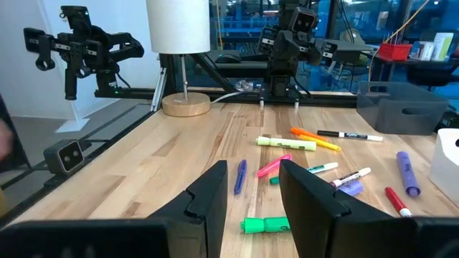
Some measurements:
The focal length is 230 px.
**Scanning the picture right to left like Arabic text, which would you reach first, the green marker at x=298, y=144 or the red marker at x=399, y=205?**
the red marker

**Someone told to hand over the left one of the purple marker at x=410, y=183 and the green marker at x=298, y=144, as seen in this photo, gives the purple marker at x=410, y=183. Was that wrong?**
yes

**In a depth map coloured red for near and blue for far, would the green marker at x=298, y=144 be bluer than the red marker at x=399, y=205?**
yes

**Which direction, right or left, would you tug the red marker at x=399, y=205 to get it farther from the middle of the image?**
right

